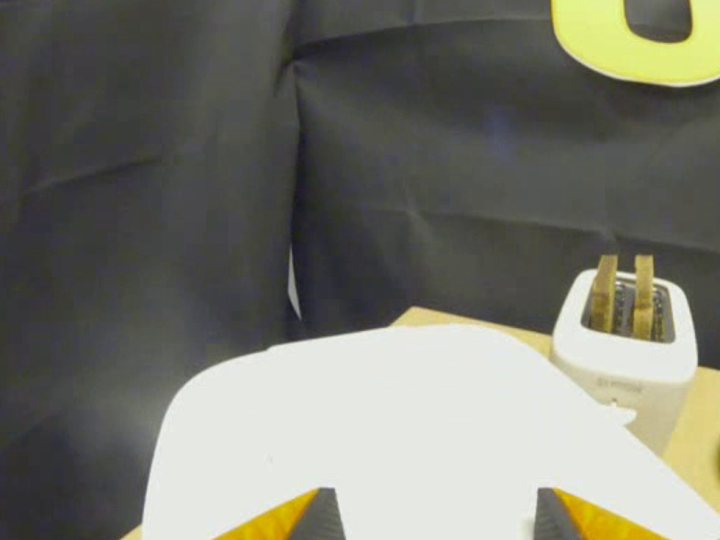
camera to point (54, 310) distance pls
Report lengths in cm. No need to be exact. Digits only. 61
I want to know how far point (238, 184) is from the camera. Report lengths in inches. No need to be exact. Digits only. 32
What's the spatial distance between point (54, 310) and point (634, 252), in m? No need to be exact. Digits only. 0.94
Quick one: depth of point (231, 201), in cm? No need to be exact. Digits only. 82
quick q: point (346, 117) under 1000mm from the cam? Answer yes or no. yes
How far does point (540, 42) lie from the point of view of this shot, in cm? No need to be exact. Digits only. 57
